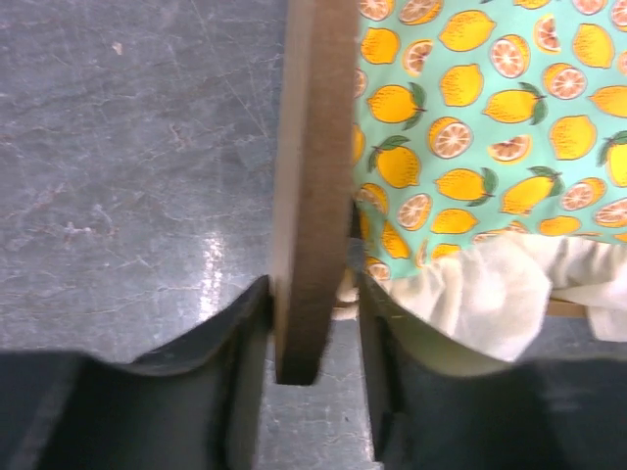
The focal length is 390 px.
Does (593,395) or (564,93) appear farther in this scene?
(564,93)

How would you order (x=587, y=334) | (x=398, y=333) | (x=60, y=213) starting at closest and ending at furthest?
(x=398, y=333) < (x=60, y=213) < (x=587, y=334)

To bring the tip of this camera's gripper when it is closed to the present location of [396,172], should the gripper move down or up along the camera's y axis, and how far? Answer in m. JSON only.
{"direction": "up", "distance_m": 0.051}

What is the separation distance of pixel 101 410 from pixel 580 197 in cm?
21.0

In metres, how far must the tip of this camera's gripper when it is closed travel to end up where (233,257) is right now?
0.18

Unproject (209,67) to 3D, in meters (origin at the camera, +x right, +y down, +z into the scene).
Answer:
(-0.091, -0.139, 0.314)

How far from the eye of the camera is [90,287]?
11.88 inches

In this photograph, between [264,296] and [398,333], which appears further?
[264,296]

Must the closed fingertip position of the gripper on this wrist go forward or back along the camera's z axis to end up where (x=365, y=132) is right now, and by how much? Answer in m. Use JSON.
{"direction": "forward", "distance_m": 0.046}

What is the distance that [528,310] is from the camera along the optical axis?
22.2 centimetres

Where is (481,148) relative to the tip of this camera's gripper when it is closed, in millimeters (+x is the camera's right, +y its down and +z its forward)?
(78, -61, 30)

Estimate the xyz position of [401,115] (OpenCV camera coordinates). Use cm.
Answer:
(4.0, -5.9, 18.8)

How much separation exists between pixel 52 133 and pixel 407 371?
34.1 cm

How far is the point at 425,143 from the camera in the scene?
184 millimetres

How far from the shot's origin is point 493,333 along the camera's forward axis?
225 mm

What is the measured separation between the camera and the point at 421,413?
0.188ft

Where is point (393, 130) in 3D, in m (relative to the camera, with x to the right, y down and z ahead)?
(0.036, -0.052, 0.190)

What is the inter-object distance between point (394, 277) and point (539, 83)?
117 millimetres

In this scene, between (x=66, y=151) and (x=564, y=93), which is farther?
(x=66, y=151)

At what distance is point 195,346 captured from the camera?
0.267ft

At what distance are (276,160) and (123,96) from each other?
13.2cm

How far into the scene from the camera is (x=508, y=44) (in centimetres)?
17.9

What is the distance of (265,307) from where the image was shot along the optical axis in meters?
0.12

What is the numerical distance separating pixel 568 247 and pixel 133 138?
0.32 m

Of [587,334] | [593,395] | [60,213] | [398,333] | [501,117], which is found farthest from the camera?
[587,334]

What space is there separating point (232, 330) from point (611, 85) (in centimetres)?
20.3

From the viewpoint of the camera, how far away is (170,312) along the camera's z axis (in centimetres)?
30.9
